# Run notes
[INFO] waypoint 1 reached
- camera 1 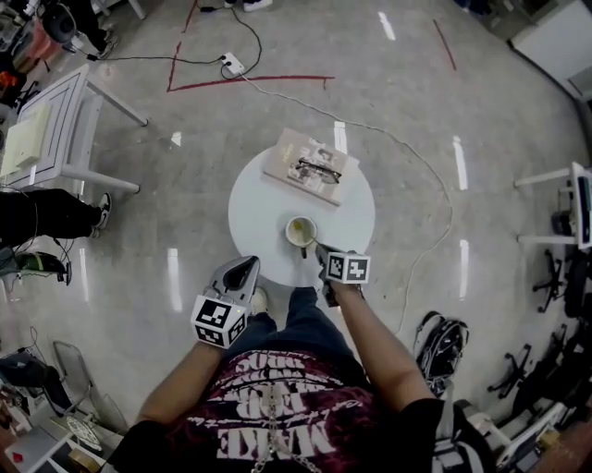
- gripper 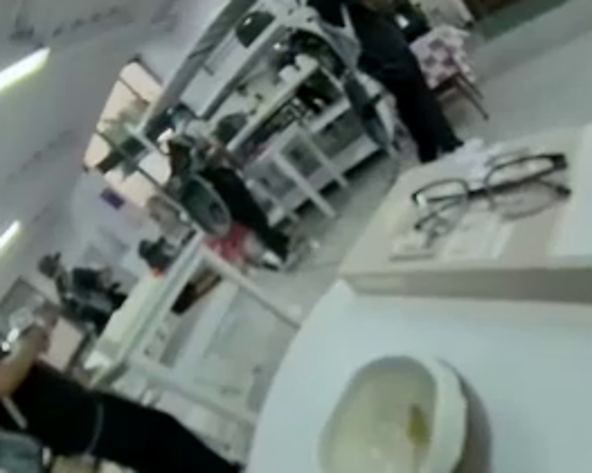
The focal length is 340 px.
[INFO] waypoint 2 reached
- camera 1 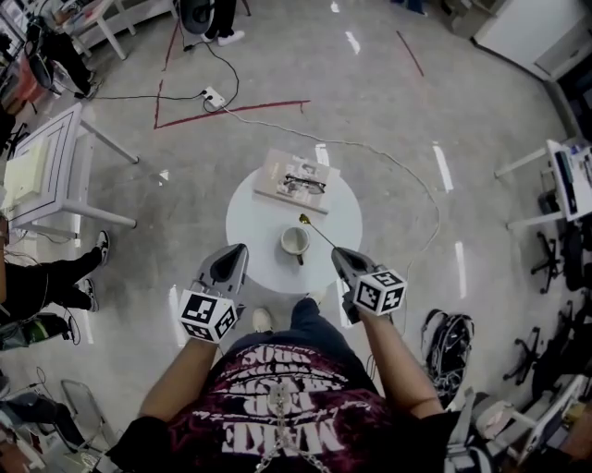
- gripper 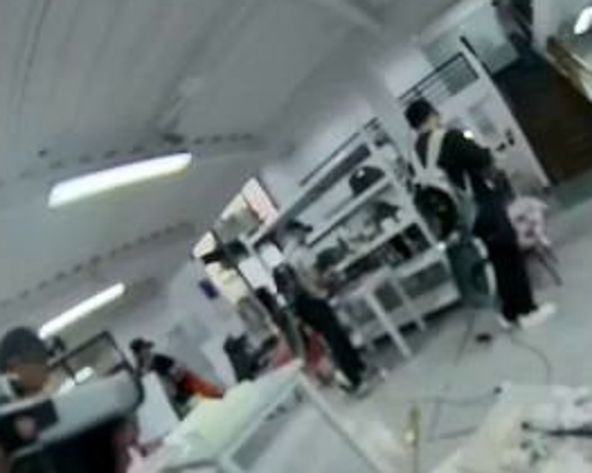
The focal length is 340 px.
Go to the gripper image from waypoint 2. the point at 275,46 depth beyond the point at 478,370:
127.2cm.
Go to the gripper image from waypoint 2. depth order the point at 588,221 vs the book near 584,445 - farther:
The point at 588,221.
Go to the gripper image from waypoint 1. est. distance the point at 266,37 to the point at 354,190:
141.2cm.
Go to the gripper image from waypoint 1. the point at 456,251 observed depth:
23.5cm.
